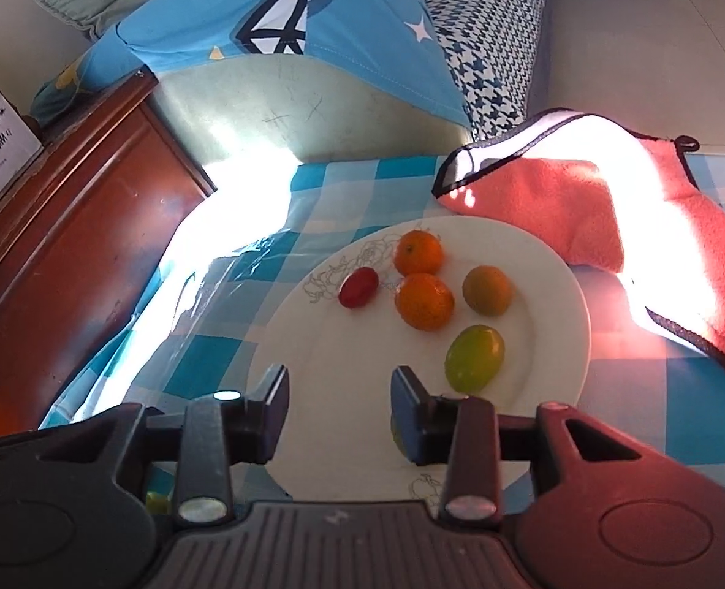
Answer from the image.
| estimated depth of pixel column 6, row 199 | 31 cm. |
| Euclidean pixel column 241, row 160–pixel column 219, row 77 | 11 cm. |
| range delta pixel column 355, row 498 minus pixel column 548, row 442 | 13 cm. |
